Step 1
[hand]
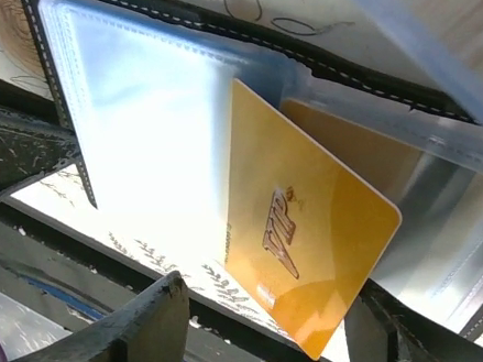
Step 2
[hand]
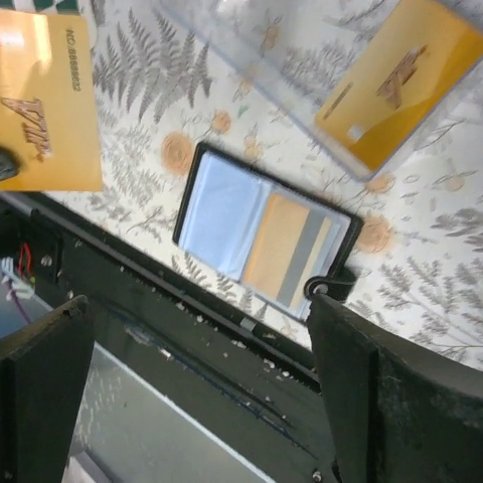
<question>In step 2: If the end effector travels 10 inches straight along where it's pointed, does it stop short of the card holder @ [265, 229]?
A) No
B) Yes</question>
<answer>A)</answer>
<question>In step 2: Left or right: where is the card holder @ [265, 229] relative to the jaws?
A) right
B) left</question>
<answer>A)</answer>
